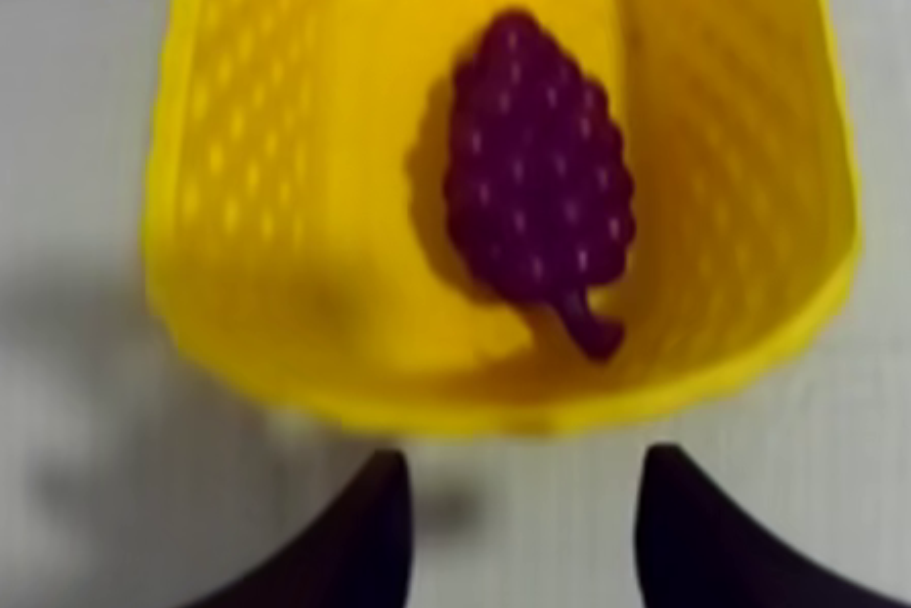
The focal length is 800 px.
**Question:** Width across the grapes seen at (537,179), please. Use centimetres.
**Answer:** roughly 6.9 cm

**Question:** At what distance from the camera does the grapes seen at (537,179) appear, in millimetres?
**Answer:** roughly 270 mm

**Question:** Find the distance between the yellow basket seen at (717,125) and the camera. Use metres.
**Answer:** roughly 0.275 m

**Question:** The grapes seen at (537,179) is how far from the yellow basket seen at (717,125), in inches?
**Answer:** roughly 2.7 in

